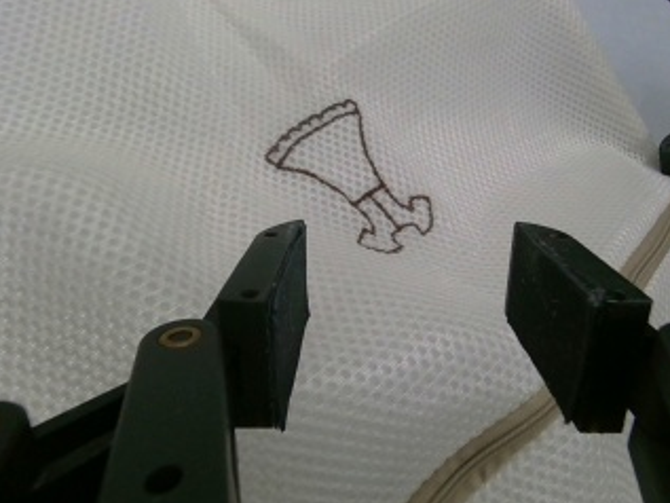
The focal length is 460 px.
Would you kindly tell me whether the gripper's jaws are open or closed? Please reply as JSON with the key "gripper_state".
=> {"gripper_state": "open"}
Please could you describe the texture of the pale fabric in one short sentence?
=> The fabric is a mesh with a regular pattern of tiny holes.
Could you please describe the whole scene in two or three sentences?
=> A pale mesh fabric item, which looks like a laundry bag, fills most of the view. It has a dark outline design of a garment on it and a beige zip or trim running along the lower right. Two black gripper fingers reach in from the left and right sides.
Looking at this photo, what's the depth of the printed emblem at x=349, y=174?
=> About 20.8 cm
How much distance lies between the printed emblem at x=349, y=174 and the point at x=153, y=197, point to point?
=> About 8.3 cm
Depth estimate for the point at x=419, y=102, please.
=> About 23.6 cm
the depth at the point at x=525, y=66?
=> About 25.3 cm
